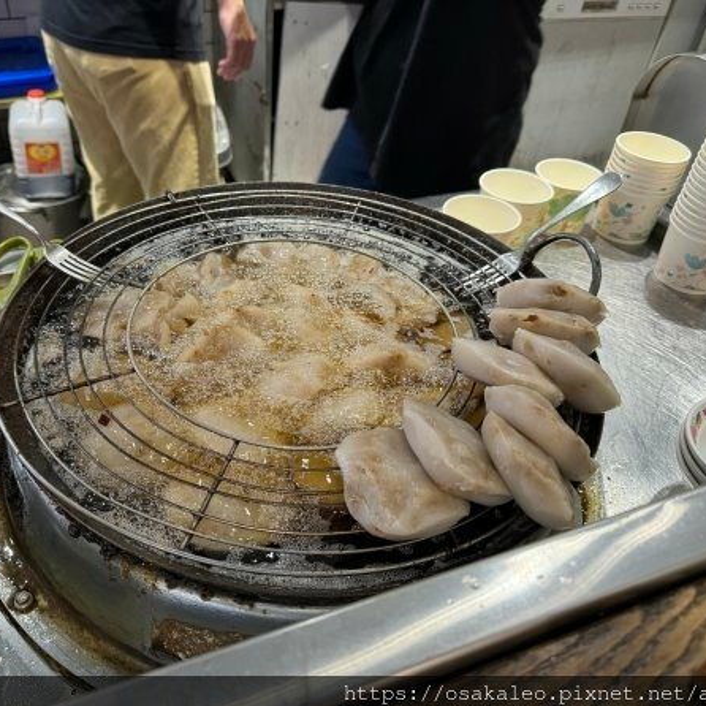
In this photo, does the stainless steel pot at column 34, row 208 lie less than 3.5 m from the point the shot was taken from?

yes

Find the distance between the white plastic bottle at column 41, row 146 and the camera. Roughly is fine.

About 2.00 m from the camera.

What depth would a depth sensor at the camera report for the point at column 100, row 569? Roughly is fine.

Around 0.90 m.

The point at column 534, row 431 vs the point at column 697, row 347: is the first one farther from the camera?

no

